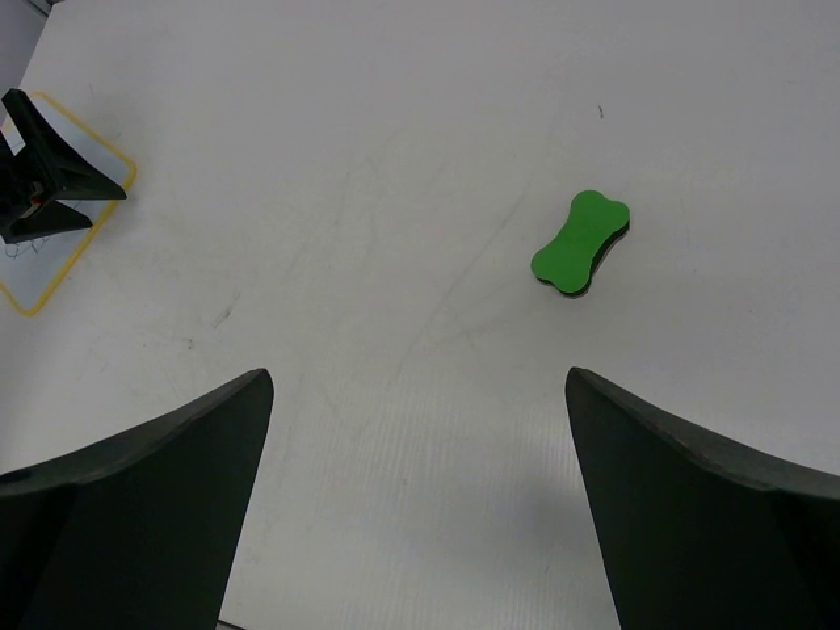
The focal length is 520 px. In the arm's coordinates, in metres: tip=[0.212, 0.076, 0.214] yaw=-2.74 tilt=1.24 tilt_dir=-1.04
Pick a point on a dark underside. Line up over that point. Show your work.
Dark underside: at (603, 252)
Spot straight below the gripper: (532, 435)
Gap right in the picture ≈ 0.056 m
Gap up in the picture ≈ 0.120 m
Picture right, in the arm's axes = (cos(yaw), sin(yaw)) = (cos(-2.74), sin(-2.74)) = (-0.920, -0.391)
Picture up, in the arm's axes = (-sin(yaw), cos(yaw)) = (0.391, -0.920)
Move = gap right * picture right + gap up * picture up = 0.056 * (-0.920, -0.391) + 0.120 * (0.391, -0.920) = (-0.005, -0.132) m
Goal = tip + move = (0.212, 0.076) + (-0.005, -0.132) = (0.207, -0.056) m
Length of the move = sqrt((-0.005)^2 + (-0.132)^2) = 0.132 m
Already lined up (within 0.02 m)? 0.132 >= 0.02, so no
